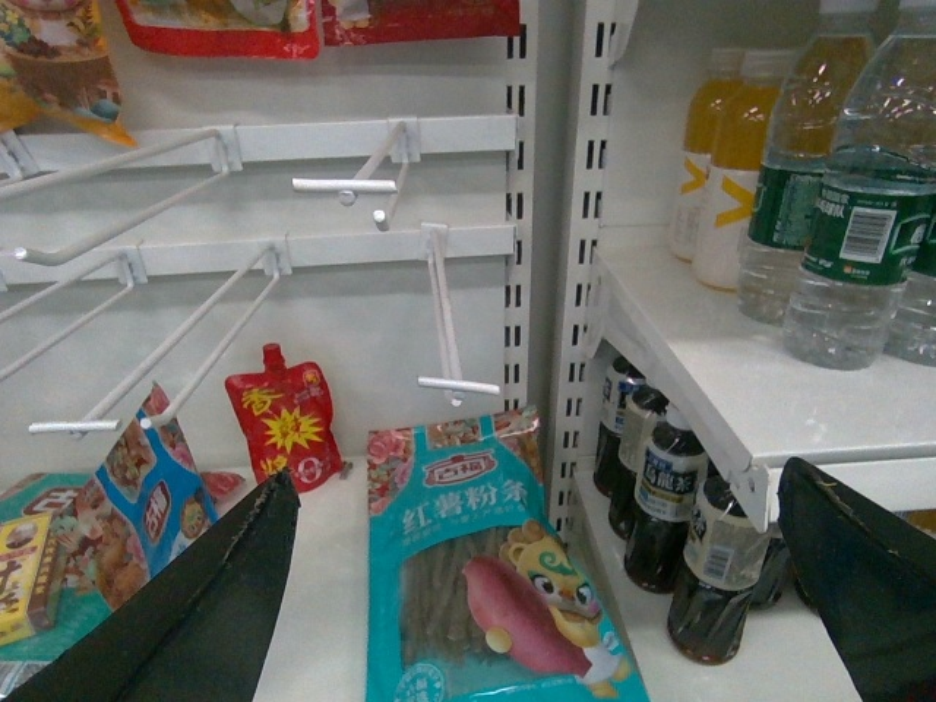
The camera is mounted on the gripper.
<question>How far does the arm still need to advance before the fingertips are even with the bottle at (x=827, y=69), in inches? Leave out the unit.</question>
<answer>13.4</answer>
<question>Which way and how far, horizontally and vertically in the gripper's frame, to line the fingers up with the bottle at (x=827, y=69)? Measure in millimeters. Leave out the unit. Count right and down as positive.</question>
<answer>+215, -47</answer>
